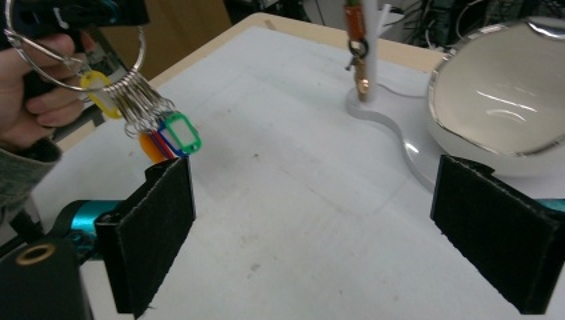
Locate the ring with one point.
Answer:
(80, 66)

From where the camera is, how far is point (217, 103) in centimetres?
47.2

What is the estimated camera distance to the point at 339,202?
0.304 meters

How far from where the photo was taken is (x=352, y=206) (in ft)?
0.975

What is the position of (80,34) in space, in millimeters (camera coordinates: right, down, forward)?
(-162, -101, 231)

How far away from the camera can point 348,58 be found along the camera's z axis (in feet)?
1.530

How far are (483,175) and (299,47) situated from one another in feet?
1.618

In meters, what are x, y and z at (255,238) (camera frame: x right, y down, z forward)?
(-0.028, 0.081, 0.300)

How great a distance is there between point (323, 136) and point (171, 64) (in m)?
1.810

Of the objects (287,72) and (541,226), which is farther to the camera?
(287,72)

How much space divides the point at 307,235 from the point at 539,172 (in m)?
0.198

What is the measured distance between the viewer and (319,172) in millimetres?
334

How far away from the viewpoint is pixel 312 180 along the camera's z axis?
12.97 inches

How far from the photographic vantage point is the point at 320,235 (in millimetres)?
285

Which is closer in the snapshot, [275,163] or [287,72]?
[275,163]

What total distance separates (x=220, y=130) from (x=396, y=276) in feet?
0.978

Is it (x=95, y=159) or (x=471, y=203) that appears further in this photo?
(x=95, y=159)

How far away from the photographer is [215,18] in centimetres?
136.2

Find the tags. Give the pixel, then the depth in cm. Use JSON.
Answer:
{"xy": [165, 134], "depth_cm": 24.1}
